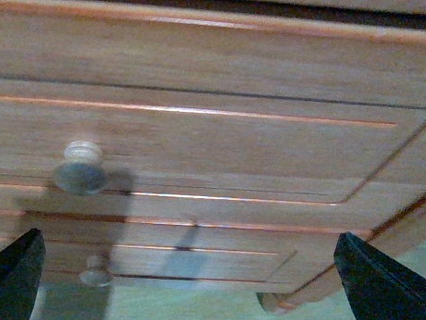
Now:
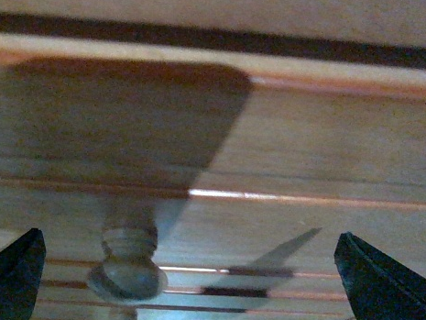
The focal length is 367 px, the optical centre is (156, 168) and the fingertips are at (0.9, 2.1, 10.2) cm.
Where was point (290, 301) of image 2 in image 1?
[223, 232]
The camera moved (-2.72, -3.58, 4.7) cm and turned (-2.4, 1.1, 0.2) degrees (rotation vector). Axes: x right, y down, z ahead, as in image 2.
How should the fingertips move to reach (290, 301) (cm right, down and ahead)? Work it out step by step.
Match in image 1: (223, 232)
Lens distortion: small
With the camera's turn undone = (223, 232) rotated by (2.4, -1.1, -0.2) degrees = (216, 216)
Shift in y = 216 − 301 = -85 px
Pixels from centre = 216 − 168 = 48 px
Depth = (focal length × move down − pixels from centre × move ahead) ÷ shift = (367 × (-3.58) − 48 × 4.7) ÷ (-85) = (-1313.86 − 225.6) ÷ (-85) = -1539.46 ÷ (-85) = 18.1 cm
Right of the camera = (x − centre x) × depth ÷ focal length = (290 − 156) × 18.1 ÷ 367 = 6.6 cm
Down from the camera = (y − centre y) × depth ÷ focal length = (301 − 168) × 18.1 ÷ 367 = 6.6 cm
Offset = (right, down, depth) − fingertips = (6.6, 6.6, 18.1) − (0.9, 2.1, 10.2) = (5.7, 4.5, 7.9) cm
If I closed now, would that point be between the fingertips? no
